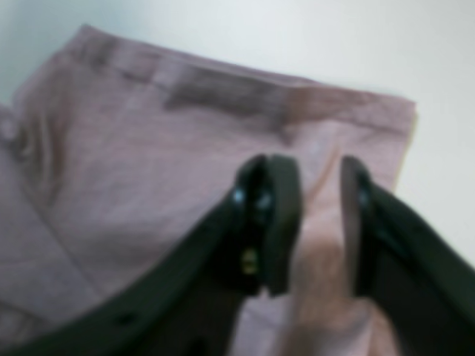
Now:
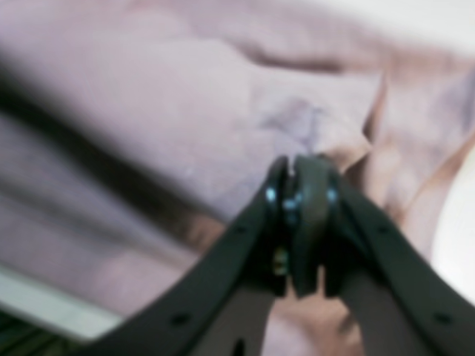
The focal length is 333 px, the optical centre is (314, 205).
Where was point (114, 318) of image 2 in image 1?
out of view
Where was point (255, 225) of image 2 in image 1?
on the gripper
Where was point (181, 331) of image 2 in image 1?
on the gripper
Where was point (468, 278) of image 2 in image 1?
out of view
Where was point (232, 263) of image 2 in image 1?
on the gripper
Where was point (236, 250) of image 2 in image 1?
on the gripper
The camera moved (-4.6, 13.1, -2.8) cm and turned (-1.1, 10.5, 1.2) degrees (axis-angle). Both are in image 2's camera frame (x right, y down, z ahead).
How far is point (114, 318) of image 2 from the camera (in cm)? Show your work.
Same point in image 1: out of view, so can't triangulate
Depth by eye ≈ 17.1 cm
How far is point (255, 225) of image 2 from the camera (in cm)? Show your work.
Same point in image 1: it moves with the camera, so can't triangulate
Depth by eye ≈ 8.7 cm
